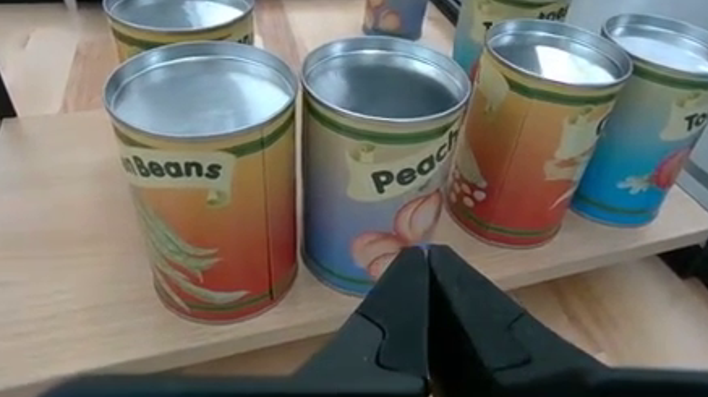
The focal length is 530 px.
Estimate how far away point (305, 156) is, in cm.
21.3
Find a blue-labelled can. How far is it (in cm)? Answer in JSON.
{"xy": [689, 64], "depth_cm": 25.7}
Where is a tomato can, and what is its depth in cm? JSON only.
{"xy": [554, 70], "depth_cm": 23.5}
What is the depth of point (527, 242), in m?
0.28
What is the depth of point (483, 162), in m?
0.26
